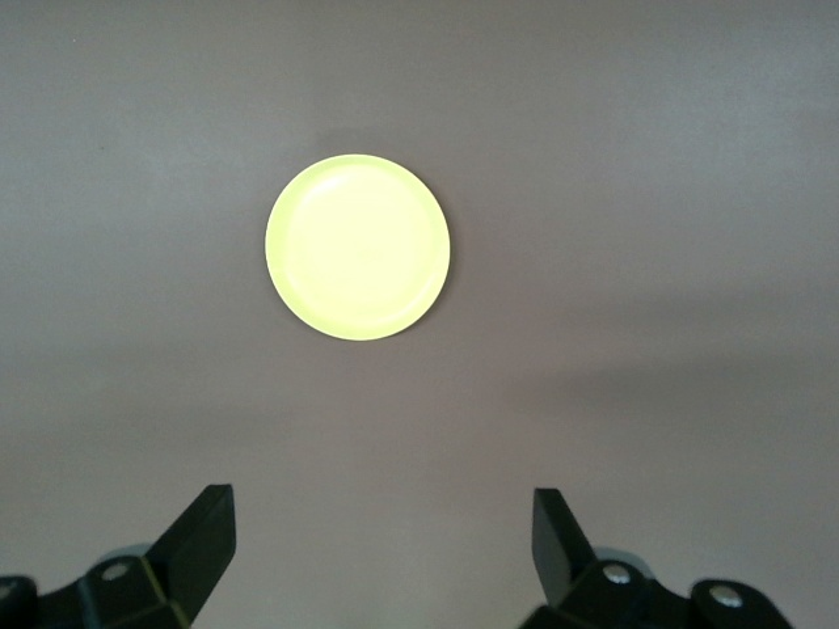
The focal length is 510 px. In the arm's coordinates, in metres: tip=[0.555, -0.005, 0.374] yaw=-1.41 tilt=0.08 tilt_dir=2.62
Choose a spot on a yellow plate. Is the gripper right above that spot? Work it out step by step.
Yellow plate: pixel (357, 236)
Going straight down, the gripper lands at: (426, 311)
Error right in the image ≈ -0.071 m
Error up in the image ≈ 0.077 m
Image right, in the arm's axes = (cos(yaw), sin(yaw)) = (cos(-1.41), sin(-1.41)) = (0.160, -0.987)
Image up, in the arm's axes = (-sin(yaw), cos(yaw)) = (0.987, 0.160)
Move = error right × image right + error up × image up = -0.071 × (0.160, -0.987) + 0.077 × (0.987, 0.160) = (0.065, 0.082) m
Target = tip + move = (0.555, -0.005) + (0.065, 0.082) = (0.620, 0.077) m
Length of the move = √(0.065² + 0.082²) = 0.105 m
Lined up (within 0.02 m)? 0.105 ≥ 0.02, so no
